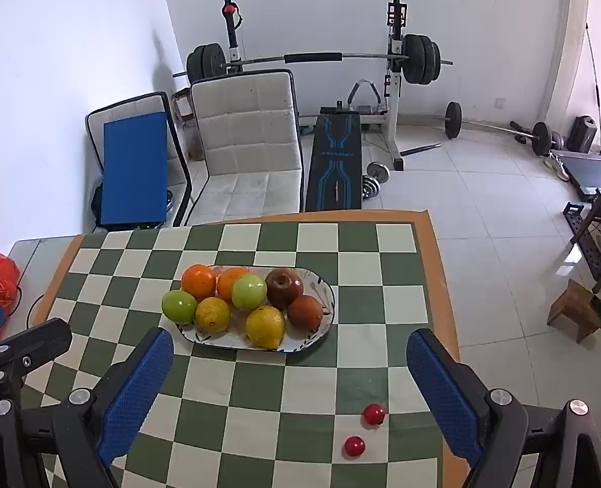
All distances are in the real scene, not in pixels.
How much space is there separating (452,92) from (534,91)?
86.2 centimetres

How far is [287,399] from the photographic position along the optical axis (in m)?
0.437

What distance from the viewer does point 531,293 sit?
4.228 feet

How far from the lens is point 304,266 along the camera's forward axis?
59.6 cm

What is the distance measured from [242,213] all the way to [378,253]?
67.5 centimetres

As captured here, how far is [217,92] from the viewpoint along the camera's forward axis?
1.075 meters

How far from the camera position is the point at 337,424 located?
406 mm

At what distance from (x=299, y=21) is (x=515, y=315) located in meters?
2.207

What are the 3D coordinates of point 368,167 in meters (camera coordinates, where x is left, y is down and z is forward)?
(-0.418, -0.466, 1.840)

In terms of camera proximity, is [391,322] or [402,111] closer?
[391,322]

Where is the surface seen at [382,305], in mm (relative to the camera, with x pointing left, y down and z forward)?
(-145, 108, 529)

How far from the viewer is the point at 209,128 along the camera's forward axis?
1.171 m

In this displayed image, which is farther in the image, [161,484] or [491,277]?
[491,277]

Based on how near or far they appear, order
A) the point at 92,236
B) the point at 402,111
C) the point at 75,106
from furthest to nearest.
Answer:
the point at 402,111, the point at 75,106, the point at 92,236

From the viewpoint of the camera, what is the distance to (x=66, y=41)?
82.3cm

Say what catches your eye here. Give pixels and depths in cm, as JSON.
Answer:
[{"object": "fruit plate", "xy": [316, 331], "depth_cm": 48.8}]

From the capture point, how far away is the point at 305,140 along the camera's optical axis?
7.335 ft

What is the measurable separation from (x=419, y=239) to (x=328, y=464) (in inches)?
17.99
